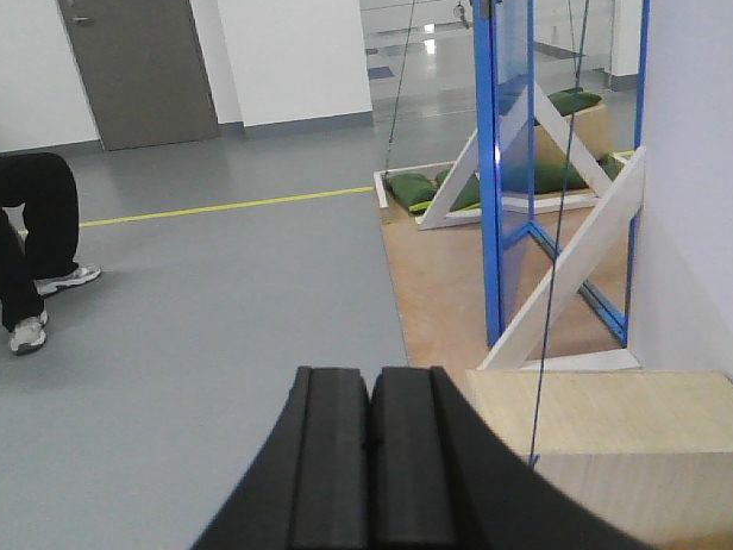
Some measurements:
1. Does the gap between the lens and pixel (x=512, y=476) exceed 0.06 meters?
Yep
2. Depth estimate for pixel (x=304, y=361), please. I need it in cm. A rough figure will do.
181
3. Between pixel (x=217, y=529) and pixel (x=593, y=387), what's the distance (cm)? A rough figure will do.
110
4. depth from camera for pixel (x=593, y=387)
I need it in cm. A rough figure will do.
107
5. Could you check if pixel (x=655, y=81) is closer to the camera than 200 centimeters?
Yep
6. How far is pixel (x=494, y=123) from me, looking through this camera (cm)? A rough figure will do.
136
